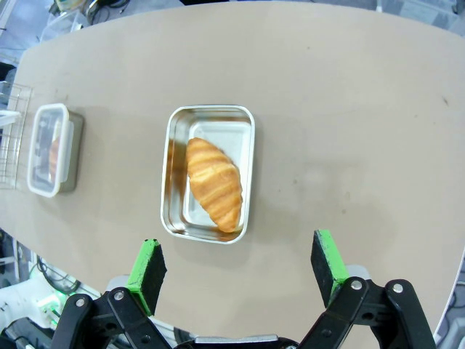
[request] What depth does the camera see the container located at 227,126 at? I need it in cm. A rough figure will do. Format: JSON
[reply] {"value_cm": 39}
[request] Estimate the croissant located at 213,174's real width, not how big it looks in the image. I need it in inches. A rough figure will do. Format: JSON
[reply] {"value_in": 3}
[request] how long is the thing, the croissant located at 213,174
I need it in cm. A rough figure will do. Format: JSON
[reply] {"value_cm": 13}
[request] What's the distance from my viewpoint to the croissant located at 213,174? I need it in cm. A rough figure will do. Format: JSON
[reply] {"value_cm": 35}
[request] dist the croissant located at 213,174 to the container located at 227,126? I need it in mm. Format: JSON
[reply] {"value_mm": 87}
